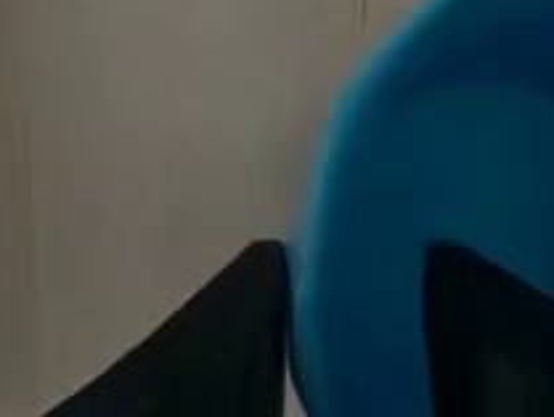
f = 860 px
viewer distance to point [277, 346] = 0.09 meters
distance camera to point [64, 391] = 0.20 meters
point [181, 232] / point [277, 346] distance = 0.11 meters
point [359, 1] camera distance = 0.19 meters
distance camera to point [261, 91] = 0.19 meters
